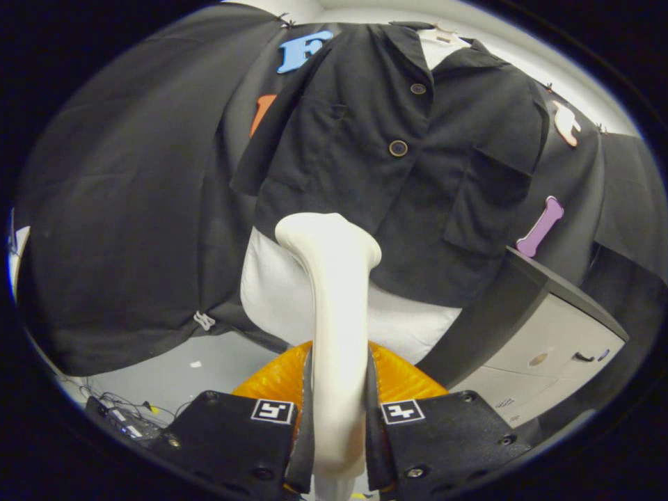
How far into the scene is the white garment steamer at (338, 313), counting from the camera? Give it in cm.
11.8
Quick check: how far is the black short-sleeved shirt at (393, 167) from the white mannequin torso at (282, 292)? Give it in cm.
24.3
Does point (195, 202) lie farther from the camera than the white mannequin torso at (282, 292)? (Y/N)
Y
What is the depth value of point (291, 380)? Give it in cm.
9.1
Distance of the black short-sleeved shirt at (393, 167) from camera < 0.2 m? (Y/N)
N
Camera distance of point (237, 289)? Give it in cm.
126.4
